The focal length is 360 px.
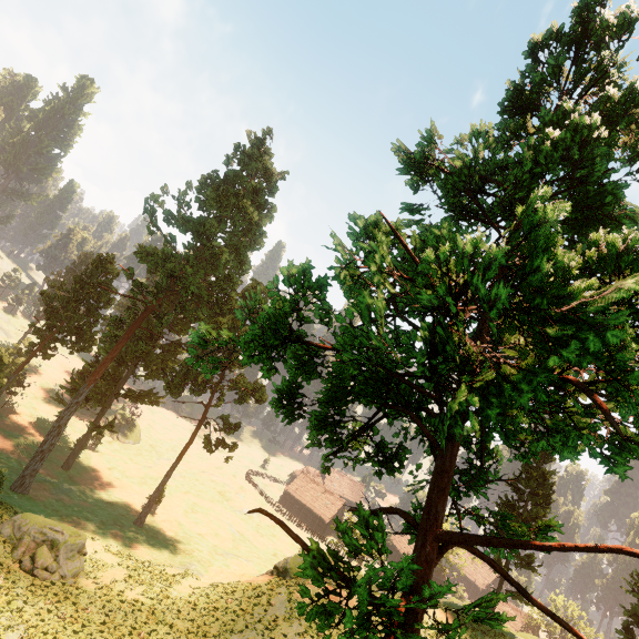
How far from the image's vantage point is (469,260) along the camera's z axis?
3.65 m

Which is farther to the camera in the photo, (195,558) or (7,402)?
(7,402)

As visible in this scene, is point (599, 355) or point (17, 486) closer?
point (599, 355)

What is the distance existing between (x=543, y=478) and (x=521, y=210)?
3543 centimetres

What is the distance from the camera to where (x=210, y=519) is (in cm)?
5090

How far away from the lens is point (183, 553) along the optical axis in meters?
36.3

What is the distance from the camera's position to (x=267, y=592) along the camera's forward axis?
25.5 meters

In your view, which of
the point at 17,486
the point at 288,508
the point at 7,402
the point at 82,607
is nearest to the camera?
the point at 82,607

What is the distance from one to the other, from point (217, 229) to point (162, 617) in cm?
3077

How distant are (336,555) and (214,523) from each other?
5397 cm

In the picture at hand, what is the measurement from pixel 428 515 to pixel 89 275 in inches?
2016

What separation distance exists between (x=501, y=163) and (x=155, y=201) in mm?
32048

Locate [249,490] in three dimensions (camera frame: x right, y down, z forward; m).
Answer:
(-13.50, 33.05, 67.42)

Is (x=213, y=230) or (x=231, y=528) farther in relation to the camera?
(x=231, y=528)

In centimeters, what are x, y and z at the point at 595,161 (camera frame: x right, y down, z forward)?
(514, -293, 665)

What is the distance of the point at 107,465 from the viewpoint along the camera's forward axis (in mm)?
51218

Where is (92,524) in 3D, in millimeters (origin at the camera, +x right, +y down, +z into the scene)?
(-21122, 19115, 32708)

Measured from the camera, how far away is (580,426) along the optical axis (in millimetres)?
5346

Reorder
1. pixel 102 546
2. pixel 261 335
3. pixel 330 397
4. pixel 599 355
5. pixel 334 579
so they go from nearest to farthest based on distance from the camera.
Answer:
pixel 599 355 → pixel 334 579 → pixel 261 335 → pixel 330 397 → pixel 102 546

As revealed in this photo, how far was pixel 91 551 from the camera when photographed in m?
28.1

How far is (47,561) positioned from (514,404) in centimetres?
3106

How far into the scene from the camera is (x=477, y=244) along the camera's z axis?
11.7ft

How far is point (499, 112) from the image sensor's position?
989 cm
